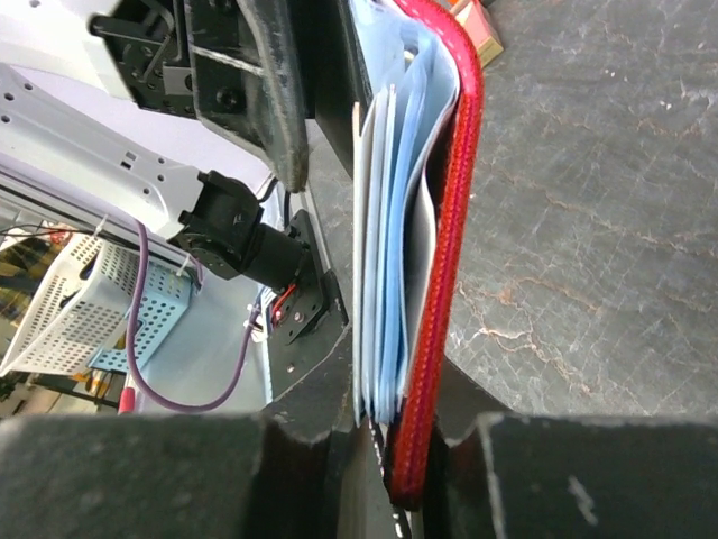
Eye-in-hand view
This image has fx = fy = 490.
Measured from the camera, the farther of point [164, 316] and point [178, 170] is point [164, 316].
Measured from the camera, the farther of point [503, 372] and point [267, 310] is point [267, 310].
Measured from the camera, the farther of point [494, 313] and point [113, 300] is point [113, 300].
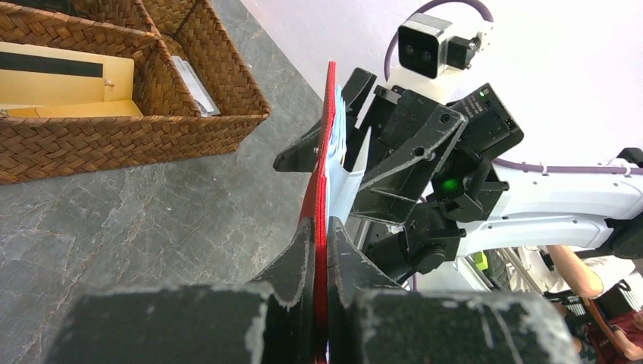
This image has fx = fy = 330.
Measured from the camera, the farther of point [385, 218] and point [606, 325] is point [606, 325].
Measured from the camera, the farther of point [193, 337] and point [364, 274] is point [364, 274].
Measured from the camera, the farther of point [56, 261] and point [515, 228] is point [515, 228].
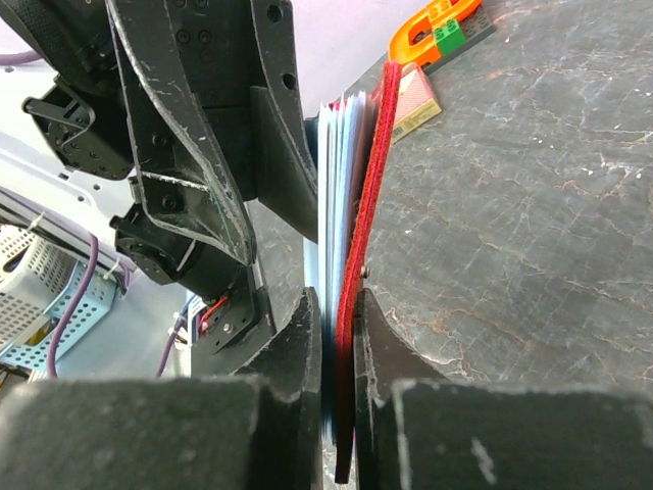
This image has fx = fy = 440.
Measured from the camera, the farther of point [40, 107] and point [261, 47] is point [40, 107].
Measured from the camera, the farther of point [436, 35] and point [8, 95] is point [436, 35].
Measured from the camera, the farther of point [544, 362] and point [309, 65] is point [309, 65].
